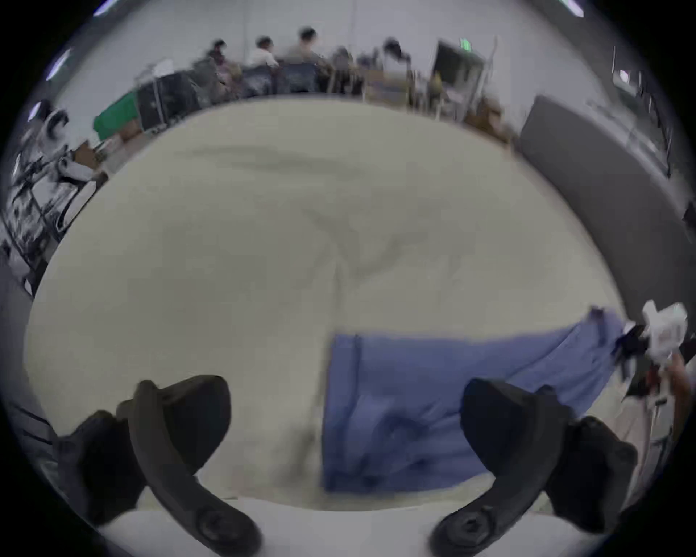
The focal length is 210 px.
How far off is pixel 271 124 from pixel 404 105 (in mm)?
2323

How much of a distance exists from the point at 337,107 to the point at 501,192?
0.806 metres

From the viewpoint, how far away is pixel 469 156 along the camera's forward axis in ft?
1.735

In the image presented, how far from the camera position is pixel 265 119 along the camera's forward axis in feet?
1.881

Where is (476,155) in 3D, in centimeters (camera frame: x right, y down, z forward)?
(46.5, -45.0, 56.3)

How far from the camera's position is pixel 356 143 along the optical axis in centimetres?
43.2

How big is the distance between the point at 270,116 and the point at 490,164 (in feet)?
2.736

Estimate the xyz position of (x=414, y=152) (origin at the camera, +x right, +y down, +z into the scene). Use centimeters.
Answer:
(16.8, -32.6, 44.6)

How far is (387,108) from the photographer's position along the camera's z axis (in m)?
0.859

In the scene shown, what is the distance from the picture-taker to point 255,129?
0.495 meters

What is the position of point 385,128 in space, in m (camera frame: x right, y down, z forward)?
(0.125, -0.502, 0.559)

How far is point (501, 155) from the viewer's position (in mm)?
686

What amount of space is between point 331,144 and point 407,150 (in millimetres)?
195

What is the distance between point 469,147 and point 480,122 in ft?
17.910

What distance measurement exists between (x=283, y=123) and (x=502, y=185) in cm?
70.4

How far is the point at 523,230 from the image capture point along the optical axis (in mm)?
330

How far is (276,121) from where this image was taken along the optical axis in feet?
1.795

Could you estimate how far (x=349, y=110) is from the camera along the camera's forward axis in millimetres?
700
